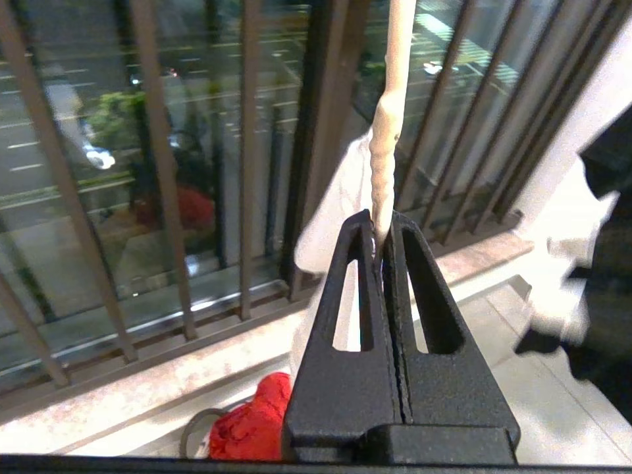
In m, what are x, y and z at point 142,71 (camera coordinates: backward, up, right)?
(-0.568, 0.214, -0.225)

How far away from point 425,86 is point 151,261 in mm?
626

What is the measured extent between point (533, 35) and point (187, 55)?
0.728 metres

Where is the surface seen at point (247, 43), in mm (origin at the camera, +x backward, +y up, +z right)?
(-598, 266, -95)

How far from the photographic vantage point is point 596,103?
43.73 inches

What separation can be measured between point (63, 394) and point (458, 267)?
1088 mm

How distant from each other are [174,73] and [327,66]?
232mm

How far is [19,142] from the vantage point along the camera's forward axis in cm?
56.6

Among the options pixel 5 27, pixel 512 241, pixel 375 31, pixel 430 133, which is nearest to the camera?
pixel 5 27

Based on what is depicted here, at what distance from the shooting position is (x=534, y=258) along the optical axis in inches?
58.58

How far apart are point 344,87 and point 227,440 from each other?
68.9 centimetres

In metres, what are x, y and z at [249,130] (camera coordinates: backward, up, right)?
(-0.707, 0.174, -0.108)

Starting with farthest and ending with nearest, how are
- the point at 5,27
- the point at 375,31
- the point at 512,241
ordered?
1. the point at 512,241
2. the point at 375,31
3. the point at 5,27

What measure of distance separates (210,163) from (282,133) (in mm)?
136

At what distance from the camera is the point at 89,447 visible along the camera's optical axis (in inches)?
36.88

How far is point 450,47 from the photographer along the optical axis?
2.518 ft

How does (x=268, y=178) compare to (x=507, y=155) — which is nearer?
(x=268, y=178)

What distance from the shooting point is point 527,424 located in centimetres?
130.7

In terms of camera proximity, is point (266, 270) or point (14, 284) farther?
point (266, 270)

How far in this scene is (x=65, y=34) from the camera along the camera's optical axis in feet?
1.668

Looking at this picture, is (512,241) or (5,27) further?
(512,241)

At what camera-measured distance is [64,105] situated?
56.3cm

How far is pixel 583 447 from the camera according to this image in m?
1.290
